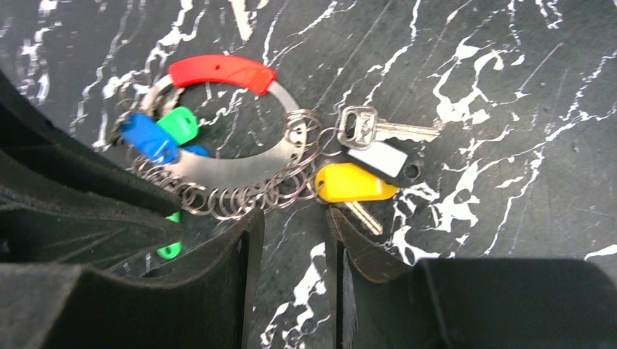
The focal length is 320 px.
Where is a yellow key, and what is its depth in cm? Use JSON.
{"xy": [345, 185], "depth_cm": 18.0}
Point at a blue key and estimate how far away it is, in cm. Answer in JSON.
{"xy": [144, 134], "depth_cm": 21.8}
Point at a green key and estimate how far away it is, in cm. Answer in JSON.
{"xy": [178, 123], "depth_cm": 21.0}
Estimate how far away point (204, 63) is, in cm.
20.9
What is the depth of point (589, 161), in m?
0.144
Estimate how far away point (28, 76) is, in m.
0.293
